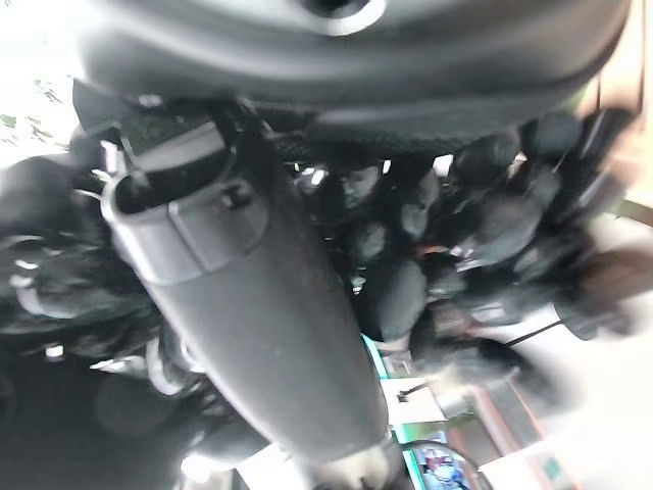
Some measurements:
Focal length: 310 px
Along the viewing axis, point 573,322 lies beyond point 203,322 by 4.9 cm.
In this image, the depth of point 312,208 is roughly 9.7 cm.
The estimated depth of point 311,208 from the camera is 9.7 cm.
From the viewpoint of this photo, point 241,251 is 6.2 cm away.
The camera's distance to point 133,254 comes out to 6.2 cm.
